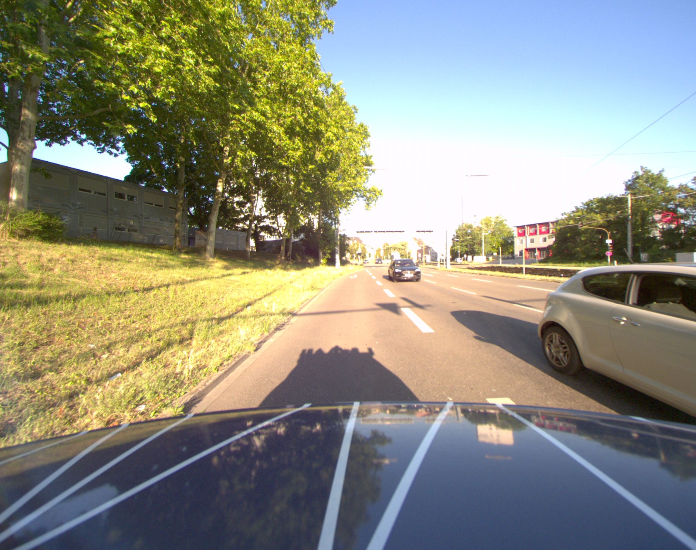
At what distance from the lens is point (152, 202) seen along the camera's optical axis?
27.6 meters

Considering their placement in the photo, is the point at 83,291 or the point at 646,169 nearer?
the point at 83,291

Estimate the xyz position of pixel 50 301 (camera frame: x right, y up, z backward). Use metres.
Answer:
(-6.38, -0.55, -6.19)

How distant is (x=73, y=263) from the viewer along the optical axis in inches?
382

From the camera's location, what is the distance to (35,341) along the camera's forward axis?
464cm

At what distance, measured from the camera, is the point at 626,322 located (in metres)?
2.69

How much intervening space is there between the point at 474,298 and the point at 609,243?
167 ft

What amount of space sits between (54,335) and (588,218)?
63961mm

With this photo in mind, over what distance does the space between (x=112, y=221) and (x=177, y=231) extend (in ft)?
16.5

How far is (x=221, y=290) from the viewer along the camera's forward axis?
11.6m

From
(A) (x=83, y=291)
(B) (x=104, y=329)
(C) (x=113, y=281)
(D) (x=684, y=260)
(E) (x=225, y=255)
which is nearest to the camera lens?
(B) (x=104, y=329)

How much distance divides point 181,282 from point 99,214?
19649 millimetres

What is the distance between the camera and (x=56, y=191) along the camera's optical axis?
21.1m

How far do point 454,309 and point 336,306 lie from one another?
4.21 metres

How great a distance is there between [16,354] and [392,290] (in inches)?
526

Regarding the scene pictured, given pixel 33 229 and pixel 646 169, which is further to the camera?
pixel 646 169

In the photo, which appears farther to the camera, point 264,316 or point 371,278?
point 371,278

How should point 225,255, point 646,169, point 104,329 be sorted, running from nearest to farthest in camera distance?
point 104,329, point 225,255, point 646,169

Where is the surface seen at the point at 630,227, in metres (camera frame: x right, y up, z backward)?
(43.53, 7.34, -40.84)

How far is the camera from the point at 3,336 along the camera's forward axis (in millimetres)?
4563

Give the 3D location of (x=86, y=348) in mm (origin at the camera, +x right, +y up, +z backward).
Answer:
(-4376, -1226, -4848)

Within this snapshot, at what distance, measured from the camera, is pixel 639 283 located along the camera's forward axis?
109 inches

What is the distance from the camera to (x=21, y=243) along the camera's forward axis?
31.7 ft
